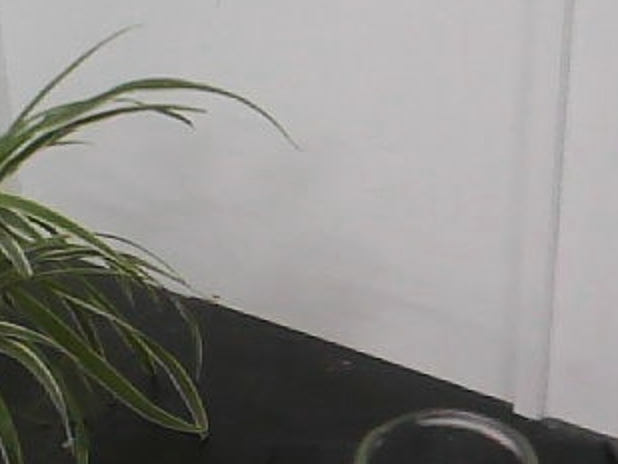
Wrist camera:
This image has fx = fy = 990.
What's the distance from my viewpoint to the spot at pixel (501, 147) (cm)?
81.7
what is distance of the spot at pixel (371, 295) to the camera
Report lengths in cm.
95.8
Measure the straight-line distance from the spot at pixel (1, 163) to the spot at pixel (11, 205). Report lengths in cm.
10.9
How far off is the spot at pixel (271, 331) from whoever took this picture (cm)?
104.1
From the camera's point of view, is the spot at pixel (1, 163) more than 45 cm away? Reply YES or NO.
YES
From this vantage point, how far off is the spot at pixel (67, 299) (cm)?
82.9
